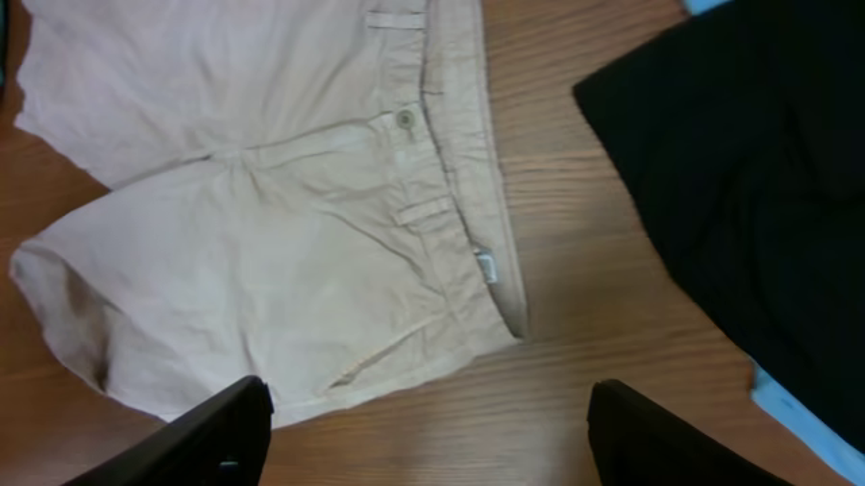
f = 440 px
Question: Centring the black garment located at 725,110 horizontally in the frame: does it need to travel right or left?
Answer: left

Question: is the robot hand on the right or left of the sky-blue garment located at 794,420 in this shot?
Answer: left

Question: With the sky-blue garment located at 794,420 as the fixed target, is the black garment located at 725,110 moved down or up in the image?
Answer: down

